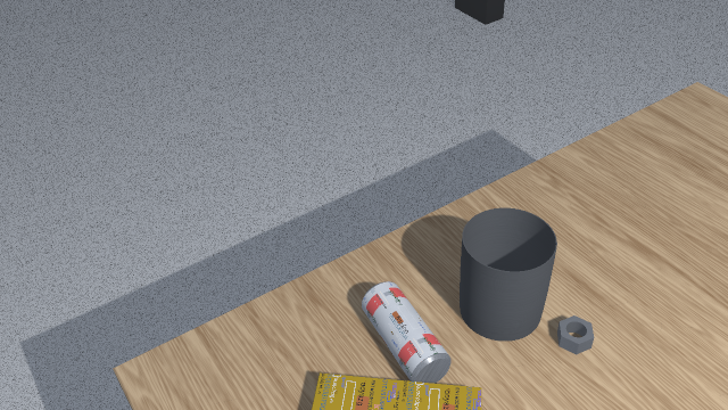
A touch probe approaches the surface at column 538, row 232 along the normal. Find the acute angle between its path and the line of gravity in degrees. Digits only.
90

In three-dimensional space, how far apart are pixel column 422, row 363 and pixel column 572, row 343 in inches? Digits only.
7.5

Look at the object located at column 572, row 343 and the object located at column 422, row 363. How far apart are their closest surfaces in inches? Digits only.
5.5

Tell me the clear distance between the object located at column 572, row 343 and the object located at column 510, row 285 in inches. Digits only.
0.9

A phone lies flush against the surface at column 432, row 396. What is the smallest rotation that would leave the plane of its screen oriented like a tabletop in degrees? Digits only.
0

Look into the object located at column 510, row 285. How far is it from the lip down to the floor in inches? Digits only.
4.8

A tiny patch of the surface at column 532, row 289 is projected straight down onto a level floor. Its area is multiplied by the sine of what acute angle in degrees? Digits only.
1

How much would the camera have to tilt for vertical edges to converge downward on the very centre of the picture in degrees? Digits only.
49

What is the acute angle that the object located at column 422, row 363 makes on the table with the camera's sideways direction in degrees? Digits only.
63

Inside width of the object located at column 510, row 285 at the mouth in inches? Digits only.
4.2

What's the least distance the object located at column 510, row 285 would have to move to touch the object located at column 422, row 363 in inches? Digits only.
2.2

